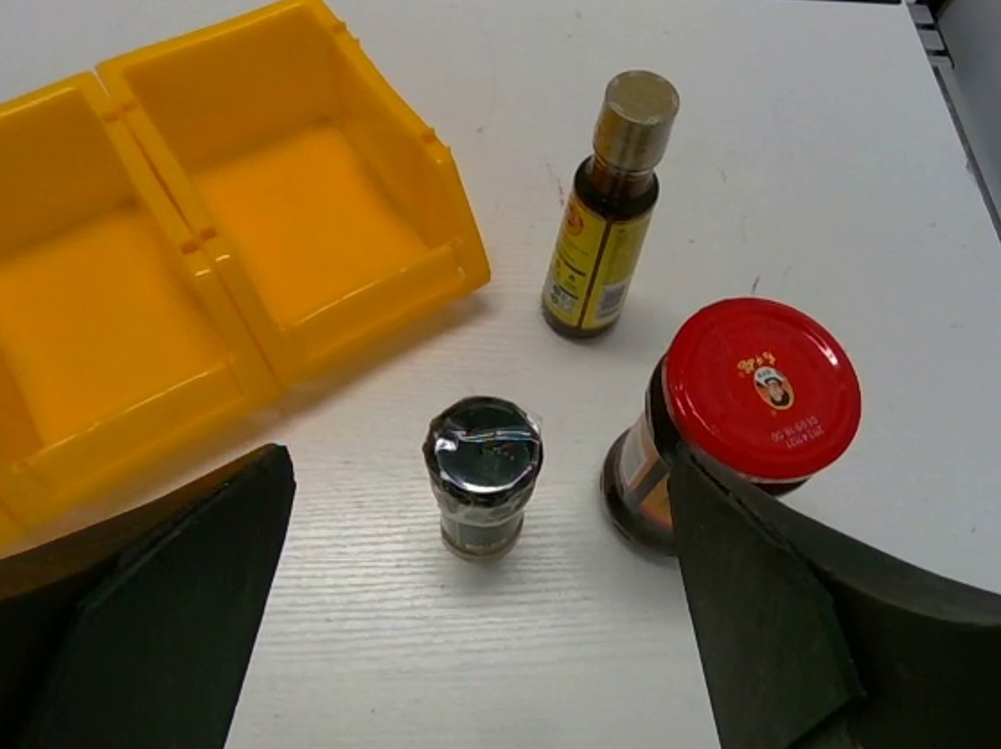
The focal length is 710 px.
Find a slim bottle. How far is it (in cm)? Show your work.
Pixel: (613, 194)
Edges: (572, 194), (649, 215)
Apparent size = sqrt((649 - 572)^2 + (215 - 194)^2) = 80 px
Physical size ≈ 3.4 cm
Distance from the camera = focal length * physical size / apparent size = 710 * 3.4 / 80 = 30.2 cm
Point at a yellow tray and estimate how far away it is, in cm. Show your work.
Pixel: (90, 302)
Edges: (41, 90), (225, 421)
Apparent size = sqrt((225 - 41)^2 + (421 - 90)^2) = 379 px
Physical size ≈ 18.3 cm
Distance from the camera = focal length * physical size / apparent size = 710 * 18.3 / 379 = 34.3 cm
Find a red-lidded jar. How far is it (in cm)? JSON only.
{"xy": [753, 388], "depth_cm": 22.9}
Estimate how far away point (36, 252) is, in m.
0.38
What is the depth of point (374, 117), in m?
0.37
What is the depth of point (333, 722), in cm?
30.0
